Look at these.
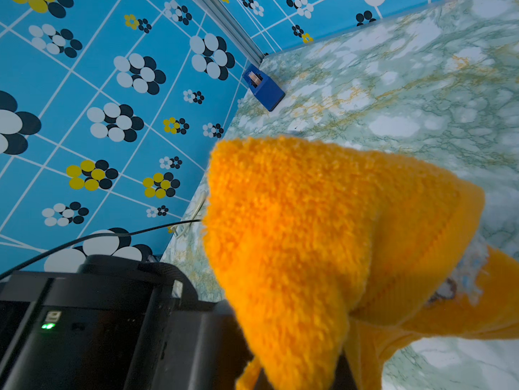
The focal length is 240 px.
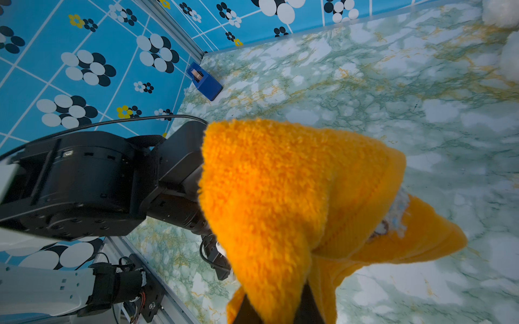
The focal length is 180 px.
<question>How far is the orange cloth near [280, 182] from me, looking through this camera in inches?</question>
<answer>2.2</answer>
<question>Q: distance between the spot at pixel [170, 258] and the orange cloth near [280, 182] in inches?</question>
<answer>21.0</answer>
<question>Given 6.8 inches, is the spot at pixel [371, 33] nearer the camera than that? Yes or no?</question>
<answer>no</answer>
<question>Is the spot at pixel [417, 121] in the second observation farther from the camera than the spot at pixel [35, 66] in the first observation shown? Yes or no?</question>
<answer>no</answer>
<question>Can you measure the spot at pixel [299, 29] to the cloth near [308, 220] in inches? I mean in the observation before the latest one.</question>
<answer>30.1</answer>
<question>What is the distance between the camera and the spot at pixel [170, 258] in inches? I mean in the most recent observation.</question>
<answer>18.2</answer>
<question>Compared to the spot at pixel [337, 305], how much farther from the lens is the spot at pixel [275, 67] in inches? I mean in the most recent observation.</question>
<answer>10.0</answer>
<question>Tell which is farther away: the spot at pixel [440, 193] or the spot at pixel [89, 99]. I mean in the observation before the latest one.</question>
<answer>spot at pixel [89, 99]</answer>
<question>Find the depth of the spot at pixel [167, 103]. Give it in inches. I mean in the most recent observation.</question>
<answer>29.0</answer>
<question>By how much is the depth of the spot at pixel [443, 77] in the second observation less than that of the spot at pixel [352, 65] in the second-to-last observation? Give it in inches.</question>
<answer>6.8</answer>
